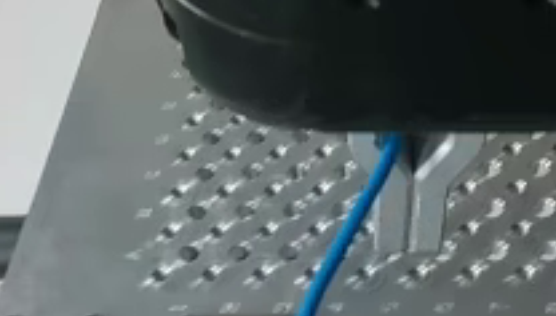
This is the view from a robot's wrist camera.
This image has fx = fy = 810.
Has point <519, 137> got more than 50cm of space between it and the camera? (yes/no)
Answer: No.
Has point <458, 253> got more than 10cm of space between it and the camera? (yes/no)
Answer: Yes.
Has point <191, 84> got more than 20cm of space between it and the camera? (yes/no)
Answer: Yes.
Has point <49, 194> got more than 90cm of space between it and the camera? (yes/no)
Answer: No.
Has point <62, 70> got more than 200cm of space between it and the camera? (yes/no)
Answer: No.
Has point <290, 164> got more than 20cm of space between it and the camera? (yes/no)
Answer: Yes.
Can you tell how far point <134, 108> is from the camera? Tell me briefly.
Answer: Roughly 38cm from the viewpoint.
